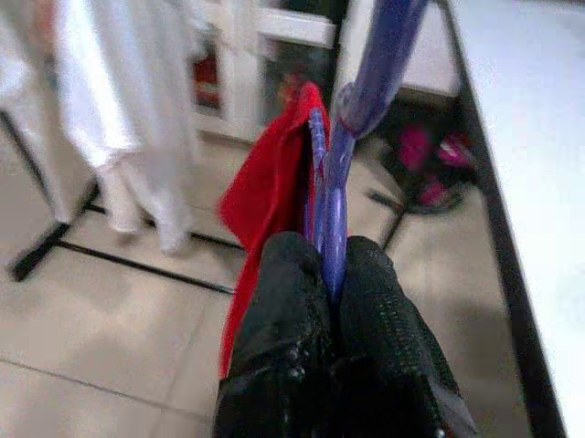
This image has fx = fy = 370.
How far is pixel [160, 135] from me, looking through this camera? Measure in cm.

60.1 centimeters

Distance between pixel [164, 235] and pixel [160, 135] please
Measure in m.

0.274 meters

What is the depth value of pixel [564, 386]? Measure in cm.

14.6 centimeters

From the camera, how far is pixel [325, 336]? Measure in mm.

62 millimeters

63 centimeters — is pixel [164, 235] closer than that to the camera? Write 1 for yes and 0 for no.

0

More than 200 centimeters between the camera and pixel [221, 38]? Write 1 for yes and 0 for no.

0

